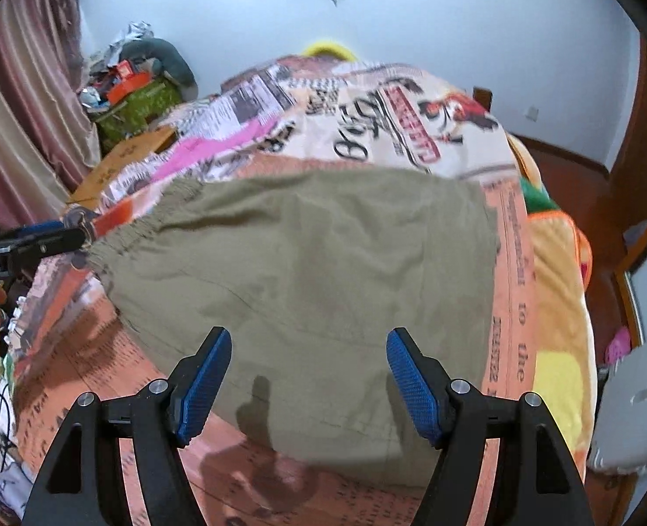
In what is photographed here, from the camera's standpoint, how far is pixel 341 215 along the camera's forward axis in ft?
0.836

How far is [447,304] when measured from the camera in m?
0.199

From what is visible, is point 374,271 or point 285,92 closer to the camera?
point 374,271

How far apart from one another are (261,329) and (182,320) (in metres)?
0.059

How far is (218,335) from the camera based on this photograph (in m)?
0.100

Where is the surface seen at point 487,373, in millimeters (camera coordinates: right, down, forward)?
(137, 90, 180)

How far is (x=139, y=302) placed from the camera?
0.183 meters

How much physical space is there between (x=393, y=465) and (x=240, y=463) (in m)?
0.088

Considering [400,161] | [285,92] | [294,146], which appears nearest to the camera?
[400,161]

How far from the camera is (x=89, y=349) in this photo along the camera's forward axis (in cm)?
15.6

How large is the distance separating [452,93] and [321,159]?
1.071 ft

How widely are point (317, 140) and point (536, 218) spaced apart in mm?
338

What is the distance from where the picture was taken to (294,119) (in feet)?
1.334

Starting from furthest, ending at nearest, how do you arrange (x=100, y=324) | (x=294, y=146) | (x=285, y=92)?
(x=285, y=92) > (x=294, y=146) > (x=100, y=324)

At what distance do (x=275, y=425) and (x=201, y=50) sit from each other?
184.1cm

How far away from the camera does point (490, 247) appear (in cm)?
23.3

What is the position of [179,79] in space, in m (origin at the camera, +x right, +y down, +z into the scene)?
(-0.880, -1.160, 1.228)

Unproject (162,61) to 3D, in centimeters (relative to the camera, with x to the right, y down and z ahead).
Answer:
(-93.1, -121.9, 105.6)

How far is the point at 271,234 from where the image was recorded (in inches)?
9.73

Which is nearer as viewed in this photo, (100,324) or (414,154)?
(100,324)

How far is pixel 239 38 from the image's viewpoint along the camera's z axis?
108.3 cm

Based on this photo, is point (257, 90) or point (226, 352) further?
point (257, 90)

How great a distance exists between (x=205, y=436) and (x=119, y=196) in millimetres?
500
